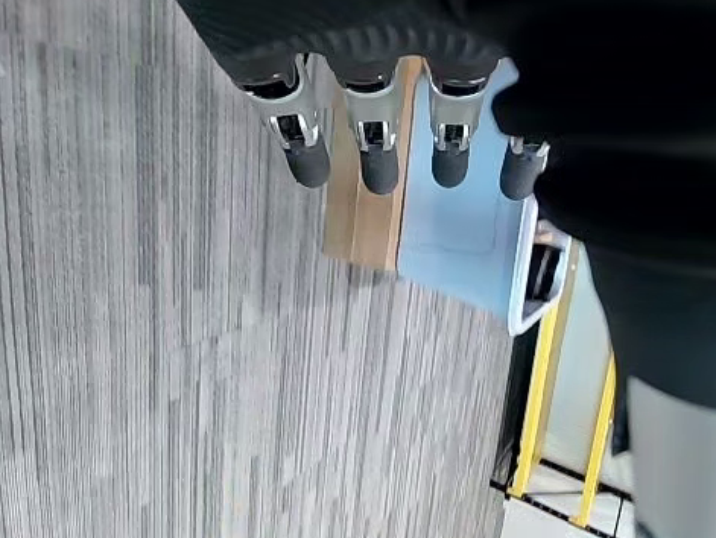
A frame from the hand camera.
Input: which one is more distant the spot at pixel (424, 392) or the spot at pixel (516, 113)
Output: spot at pixel (424, 392)
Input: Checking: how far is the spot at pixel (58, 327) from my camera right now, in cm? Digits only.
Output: 59.7
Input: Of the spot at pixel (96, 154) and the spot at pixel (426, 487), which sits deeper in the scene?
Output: spot at pixel (426, 487)
